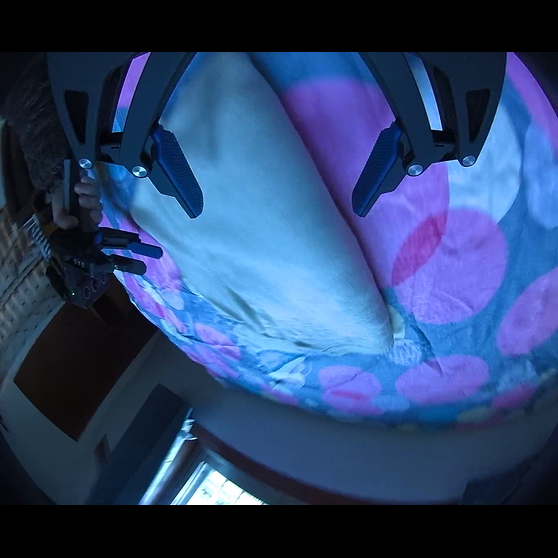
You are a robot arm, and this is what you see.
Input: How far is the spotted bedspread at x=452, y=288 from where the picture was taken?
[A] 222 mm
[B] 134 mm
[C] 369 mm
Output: B
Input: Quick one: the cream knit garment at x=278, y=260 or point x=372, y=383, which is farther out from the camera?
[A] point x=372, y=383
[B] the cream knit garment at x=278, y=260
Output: A
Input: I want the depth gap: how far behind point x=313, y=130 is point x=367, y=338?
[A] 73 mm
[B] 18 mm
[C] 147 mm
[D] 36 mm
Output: A
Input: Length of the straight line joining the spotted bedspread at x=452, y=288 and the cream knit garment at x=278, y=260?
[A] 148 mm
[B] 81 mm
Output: A
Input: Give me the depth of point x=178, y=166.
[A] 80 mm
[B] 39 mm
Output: A
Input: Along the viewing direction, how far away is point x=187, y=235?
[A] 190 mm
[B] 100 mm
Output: A
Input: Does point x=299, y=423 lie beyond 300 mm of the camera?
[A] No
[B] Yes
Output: B
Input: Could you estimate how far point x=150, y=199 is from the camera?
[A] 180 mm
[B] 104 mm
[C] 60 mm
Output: A
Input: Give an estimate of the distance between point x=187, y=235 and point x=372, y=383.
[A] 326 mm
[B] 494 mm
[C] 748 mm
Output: A
